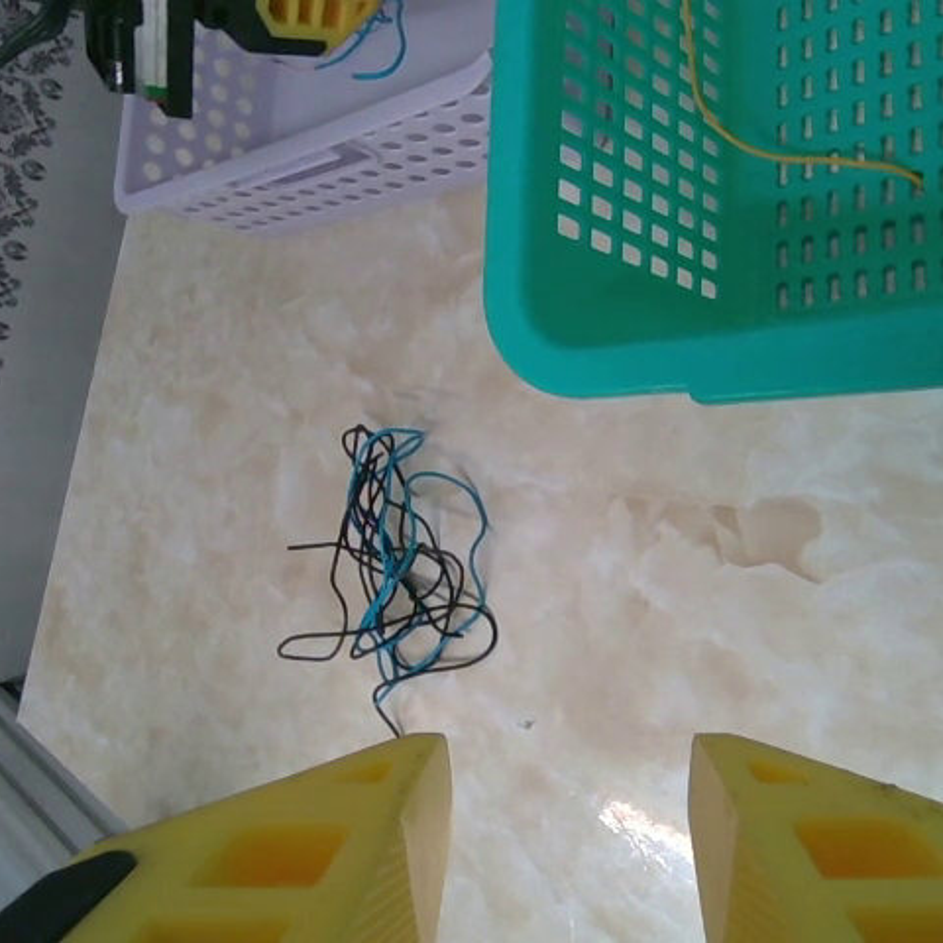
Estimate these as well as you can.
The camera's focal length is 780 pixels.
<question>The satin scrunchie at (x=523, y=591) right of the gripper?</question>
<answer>Not in frame.</answer>
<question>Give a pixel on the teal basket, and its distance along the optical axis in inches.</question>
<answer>(x=606, y=295), 9 inches</answer>
